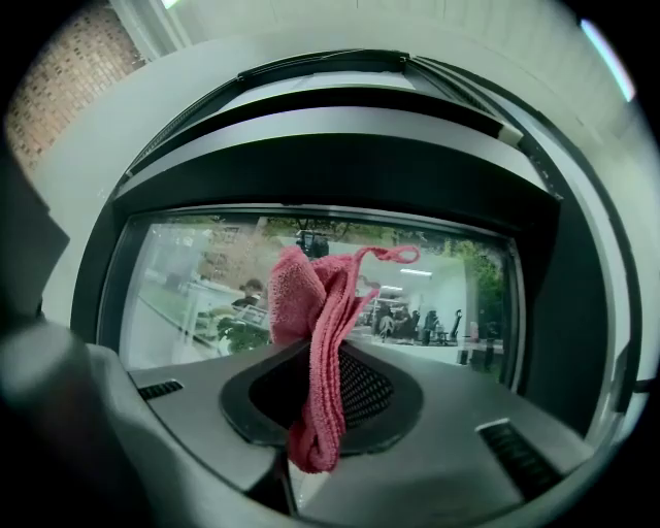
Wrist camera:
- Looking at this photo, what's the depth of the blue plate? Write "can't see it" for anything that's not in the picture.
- can't see it
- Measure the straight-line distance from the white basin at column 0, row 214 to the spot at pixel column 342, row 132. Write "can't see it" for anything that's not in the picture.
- can't see it
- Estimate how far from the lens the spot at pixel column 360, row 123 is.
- 8.8 centimeters
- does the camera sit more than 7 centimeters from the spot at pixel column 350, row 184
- Yes
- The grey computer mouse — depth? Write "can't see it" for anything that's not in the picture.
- can't see it
